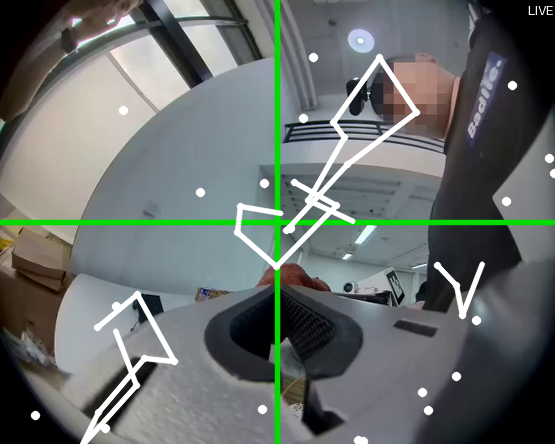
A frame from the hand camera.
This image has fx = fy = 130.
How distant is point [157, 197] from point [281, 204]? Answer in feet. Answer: They're about 7.0 ft apart.
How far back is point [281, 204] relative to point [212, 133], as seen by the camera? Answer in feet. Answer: I'd say 5.5 ft.
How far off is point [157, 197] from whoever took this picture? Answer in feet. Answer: 2.2 ft or so.
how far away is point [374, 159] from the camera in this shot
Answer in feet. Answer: Roughly 4.0 ft.
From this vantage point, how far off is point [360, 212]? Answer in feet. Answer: The depth is 7.9 ft.
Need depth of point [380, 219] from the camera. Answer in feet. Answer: Maybe 7.4 ft.
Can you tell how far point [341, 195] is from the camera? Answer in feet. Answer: I'd estimate 7.0 ft.
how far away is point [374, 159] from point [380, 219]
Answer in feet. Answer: Close to 5.1 ft.
